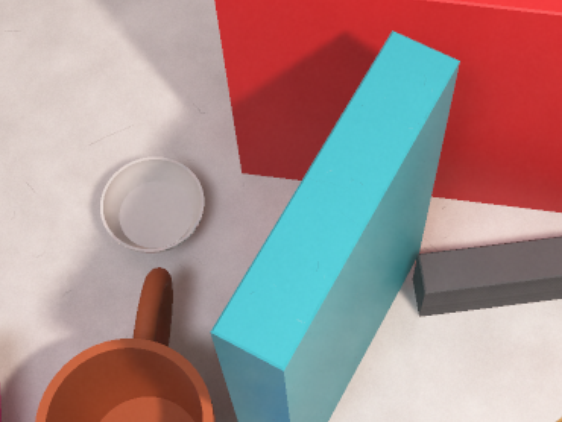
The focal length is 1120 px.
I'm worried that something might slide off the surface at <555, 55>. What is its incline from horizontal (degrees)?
90
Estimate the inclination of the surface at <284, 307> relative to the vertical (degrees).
90
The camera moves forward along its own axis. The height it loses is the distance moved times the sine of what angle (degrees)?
66
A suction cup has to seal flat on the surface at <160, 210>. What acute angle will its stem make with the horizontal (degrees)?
90
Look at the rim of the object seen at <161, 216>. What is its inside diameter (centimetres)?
5
